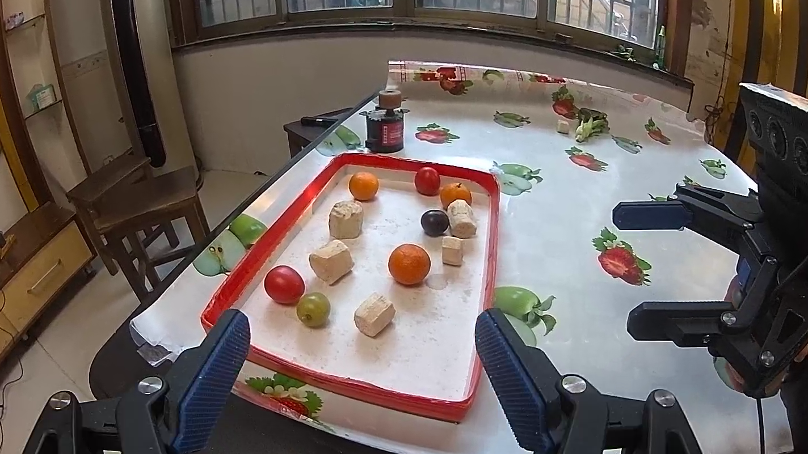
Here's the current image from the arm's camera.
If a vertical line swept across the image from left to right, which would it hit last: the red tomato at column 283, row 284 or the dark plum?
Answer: the dark plum
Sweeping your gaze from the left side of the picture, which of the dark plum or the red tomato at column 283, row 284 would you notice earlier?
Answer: the red tomato
